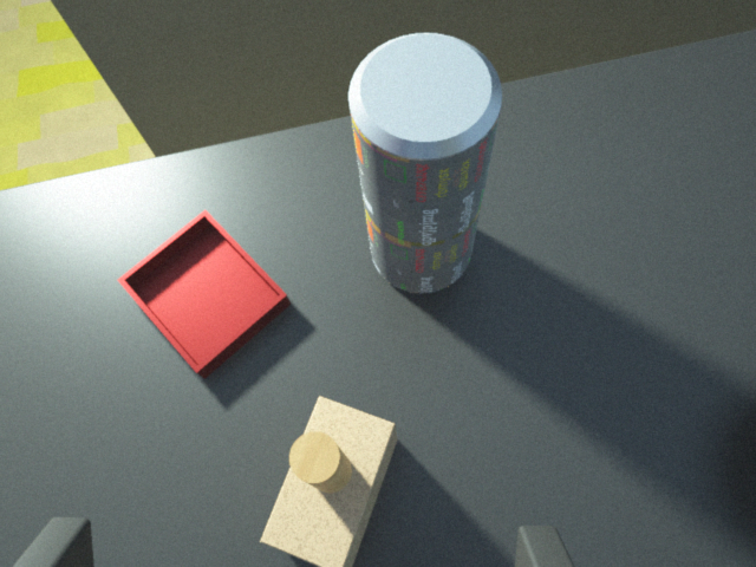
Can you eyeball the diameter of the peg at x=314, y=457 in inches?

0.7 in

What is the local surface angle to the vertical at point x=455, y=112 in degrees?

90 degrees

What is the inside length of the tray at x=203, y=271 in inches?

2.5 in

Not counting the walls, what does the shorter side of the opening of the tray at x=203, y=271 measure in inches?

2.1 in

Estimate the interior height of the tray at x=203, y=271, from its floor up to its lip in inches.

0.4 in

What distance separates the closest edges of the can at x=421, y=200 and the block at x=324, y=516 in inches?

2.8 in

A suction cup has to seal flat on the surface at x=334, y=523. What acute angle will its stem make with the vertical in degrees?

0 degrees

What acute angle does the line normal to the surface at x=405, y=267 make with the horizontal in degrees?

0 degrees

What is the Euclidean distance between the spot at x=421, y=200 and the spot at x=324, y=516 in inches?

5.1 in

